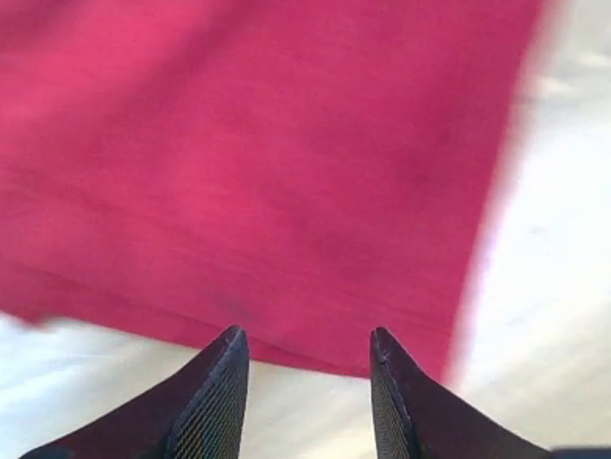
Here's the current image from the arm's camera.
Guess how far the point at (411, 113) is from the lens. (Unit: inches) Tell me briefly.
The depth is 7.9 inches.
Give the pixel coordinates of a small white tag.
I can't answer that: there isn't a small white tag in the photo.
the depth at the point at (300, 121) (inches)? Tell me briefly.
Looks like 7.6 inches.
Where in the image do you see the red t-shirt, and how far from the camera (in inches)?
(187, 86), 7.4 inches
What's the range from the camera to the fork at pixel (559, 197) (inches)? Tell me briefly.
This image doesn't seem to have a fork in it.
